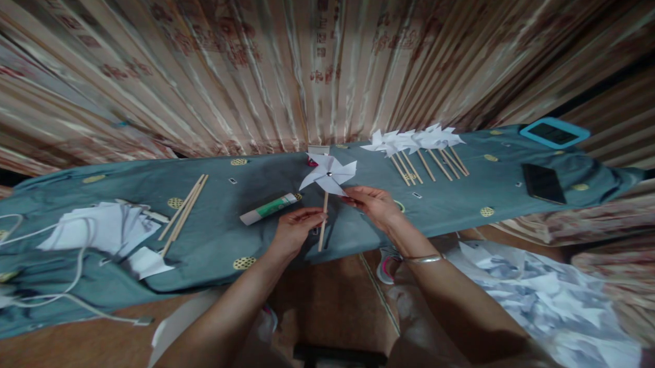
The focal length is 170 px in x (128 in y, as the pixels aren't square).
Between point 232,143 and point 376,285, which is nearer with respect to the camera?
point 376,285

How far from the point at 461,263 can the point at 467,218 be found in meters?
0.165

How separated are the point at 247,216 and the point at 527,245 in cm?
133.2

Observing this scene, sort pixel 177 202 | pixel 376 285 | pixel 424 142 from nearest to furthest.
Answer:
pixel 177 202, pixel 424 142, pixel 376 285

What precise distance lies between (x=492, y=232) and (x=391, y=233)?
1009 mm

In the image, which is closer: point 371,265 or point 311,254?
point 311,254

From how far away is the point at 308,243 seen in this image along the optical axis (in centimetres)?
33.2

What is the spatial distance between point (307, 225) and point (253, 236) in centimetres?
13.5

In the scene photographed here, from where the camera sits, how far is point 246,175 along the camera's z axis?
409mm

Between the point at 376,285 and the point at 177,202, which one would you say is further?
the point at 376,285

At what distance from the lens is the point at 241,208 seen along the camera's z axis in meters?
0.355

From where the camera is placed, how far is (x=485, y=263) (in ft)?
1.388

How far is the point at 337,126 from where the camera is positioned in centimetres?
76.4

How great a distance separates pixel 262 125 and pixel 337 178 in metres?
0.577

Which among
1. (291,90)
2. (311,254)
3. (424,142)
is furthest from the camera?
(291,90)

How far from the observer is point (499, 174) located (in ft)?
1.600

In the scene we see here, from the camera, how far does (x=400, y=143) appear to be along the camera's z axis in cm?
47.4

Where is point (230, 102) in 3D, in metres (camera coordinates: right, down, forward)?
(-0.348, -0.389, 0.603)

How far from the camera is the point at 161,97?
54.3cm

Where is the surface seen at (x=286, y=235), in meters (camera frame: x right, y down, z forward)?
(-0.064, 0.106, 0.251)

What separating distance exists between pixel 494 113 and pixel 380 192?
1181 millimetres

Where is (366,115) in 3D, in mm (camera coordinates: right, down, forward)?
(171, -406, 757)

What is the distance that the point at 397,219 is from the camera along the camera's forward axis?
0.257 meters
